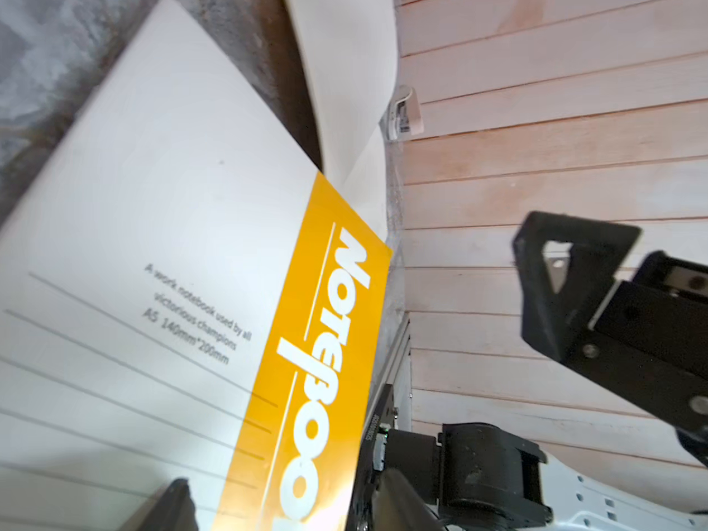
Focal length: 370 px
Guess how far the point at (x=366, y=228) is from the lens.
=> 182 millimeters
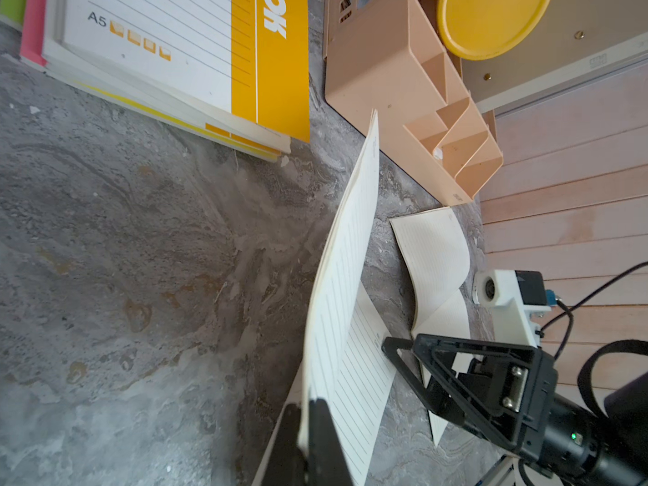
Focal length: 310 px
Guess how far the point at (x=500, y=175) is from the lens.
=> 765 millimeters
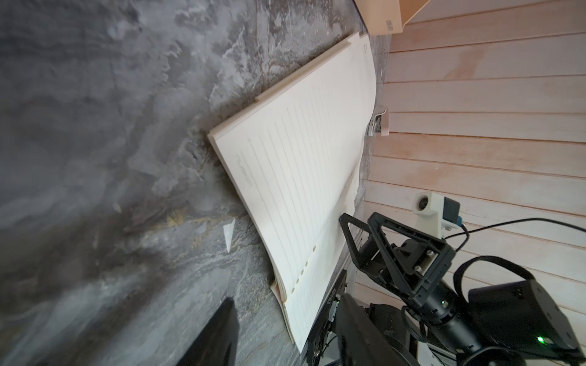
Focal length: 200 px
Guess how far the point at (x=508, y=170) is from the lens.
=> 476 millimeters
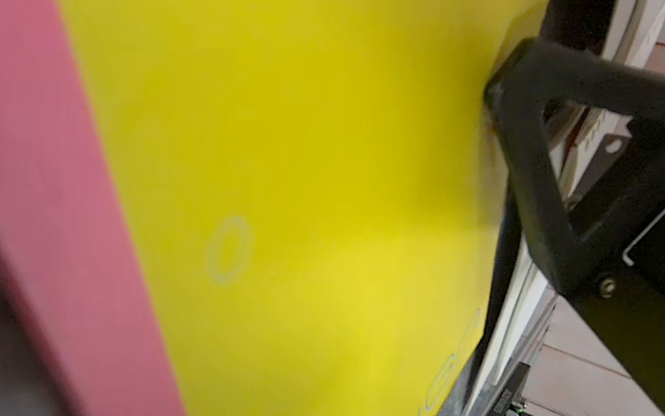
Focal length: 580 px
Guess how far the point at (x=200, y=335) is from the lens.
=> 64 millimeters
